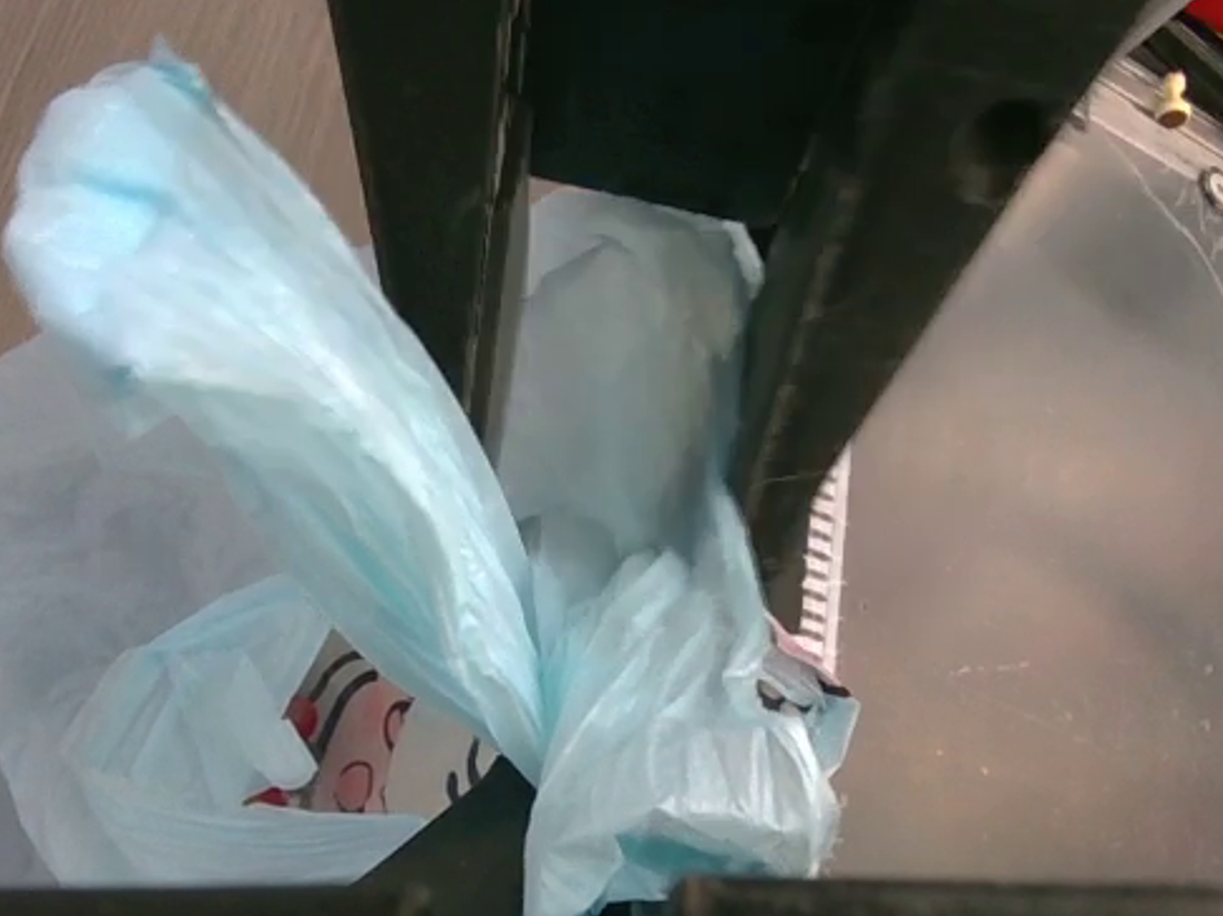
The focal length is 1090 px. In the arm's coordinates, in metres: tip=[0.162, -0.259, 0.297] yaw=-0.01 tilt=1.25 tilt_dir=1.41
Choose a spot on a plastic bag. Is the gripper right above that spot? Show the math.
Plastic bag: at (590, 645)
Spot straight below the gripper: (577, 713)
Gap right in the picture ≈ -0.015 m
Gap up in the picture ≈ -0.003 m
Picture right, in the arm's axes = (cos(yaw), sin(yaw)) = (cos(-0.01), sin(-0.01)) = (1.000, -0.010)
Picture up, in the arm's axes = (-sin(yaw), cos(yaw)) = (0.010, 1.000)
Move = gap right · picture right + gap up · picture up = -0.015 · (1.000, -0.010) + (-0.003) · (0.010, 1.000) = (-0.015, -0.003) m
Target = tip + move = (0.162, -0.259) + (-0.015, -0.003) = (0.147, -0.262) m
Length of the move = √((-0.015)² + (-0.003)²) = 0.015 m
Lined up (within 0.02 m)? 0.015 < 0.02, so yes
